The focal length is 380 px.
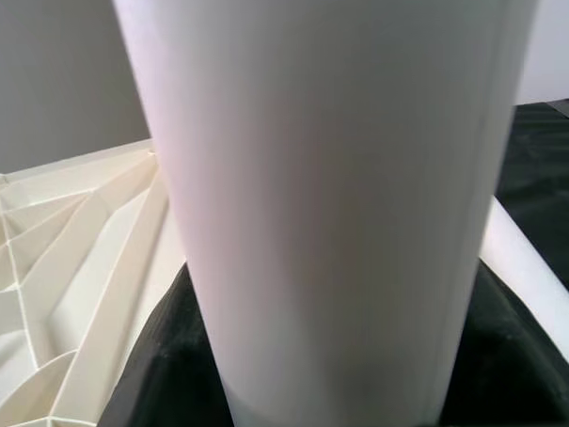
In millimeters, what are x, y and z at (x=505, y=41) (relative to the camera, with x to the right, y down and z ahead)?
(25, -20, 43)

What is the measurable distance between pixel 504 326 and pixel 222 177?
5.1 centimetres

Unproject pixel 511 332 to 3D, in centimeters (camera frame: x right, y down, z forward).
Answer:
(3.6, 1.9, 6.1)

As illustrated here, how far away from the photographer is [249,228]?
49 millimetres

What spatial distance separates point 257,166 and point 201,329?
0.031m

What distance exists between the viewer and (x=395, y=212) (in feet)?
0.159

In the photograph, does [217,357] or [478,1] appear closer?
[478,1]

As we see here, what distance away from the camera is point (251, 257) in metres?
0.051

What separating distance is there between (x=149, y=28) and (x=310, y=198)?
1.03 inches

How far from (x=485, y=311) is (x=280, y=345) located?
0.116ft

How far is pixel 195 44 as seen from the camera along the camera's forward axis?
0.039 m

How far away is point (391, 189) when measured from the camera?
0.153 ft

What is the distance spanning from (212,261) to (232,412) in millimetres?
28

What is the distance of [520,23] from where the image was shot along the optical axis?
0.044 meters

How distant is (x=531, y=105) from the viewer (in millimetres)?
512

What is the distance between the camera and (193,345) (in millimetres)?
59

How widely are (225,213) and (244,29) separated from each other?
0.86 inches

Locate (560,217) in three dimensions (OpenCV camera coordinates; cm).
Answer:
(26.9, 0.4, 37.2)

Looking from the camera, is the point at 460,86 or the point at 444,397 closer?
the point at 460,86

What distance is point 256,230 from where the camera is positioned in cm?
4.9

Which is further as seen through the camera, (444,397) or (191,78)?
(444,397)
